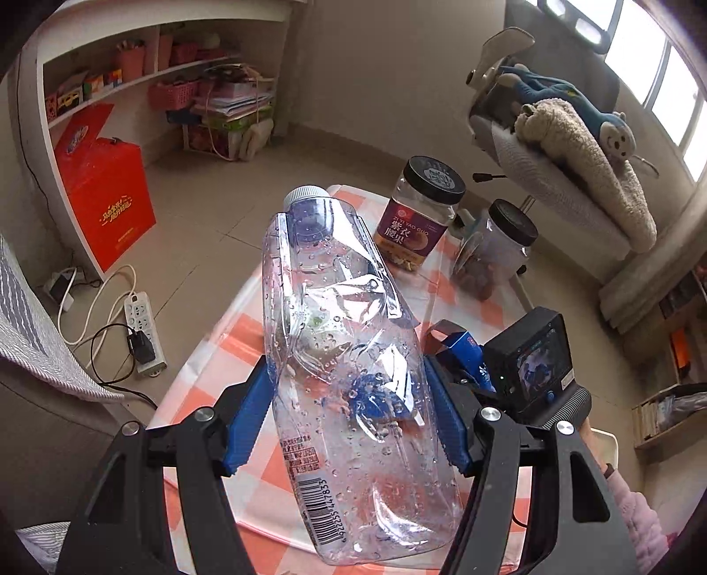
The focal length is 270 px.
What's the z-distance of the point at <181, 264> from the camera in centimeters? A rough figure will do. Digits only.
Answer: 66
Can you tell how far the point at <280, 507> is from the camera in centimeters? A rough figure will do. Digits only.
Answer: 21
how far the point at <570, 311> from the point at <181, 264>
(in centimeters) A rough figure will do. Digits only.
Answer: 159
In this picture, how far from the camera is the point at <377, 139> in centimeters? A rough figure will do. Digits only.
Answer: 112
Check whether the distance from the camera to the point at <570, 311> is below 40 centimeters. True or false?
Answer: false
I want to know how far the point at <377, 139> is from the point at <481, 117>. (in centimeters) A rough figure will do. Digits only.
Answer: 65
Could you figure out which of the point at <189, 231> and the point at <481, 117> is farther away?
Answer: point at <189, 231>
